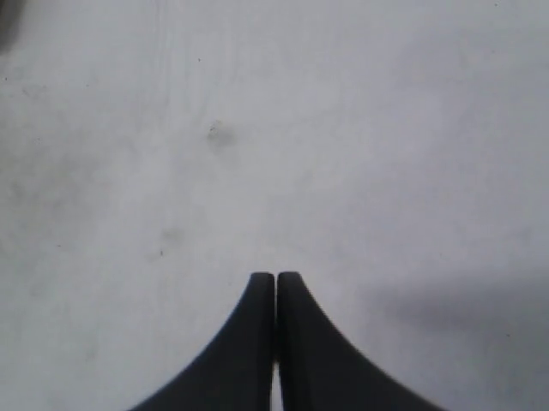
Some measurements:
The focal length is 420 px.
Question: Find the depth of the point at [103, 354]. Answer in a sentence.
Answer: The point at [103, 354] sits 21.1 centimetres from the camera.

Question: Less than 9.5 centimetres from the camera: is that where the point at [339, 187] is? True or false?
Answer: False

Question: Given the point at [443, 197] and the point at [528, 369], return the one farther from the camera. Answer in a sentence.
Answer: Of the point at [443, 197] and the point at [528, 369], the one sitting further away is the point at [443, 197].

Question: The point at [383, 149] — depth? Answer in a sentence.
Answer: The distance between the lens and the point at [383, 149] is 22.4 centimetres.

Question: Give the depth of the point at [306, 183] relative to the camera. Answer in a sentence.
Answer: From the lens, the point at [306, 183] is about 22.5 centimetres away.

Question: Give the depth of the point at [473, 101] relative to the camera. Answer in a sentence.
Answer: The camera is separated from the point at [473, 101] by 22.5 centimetres.

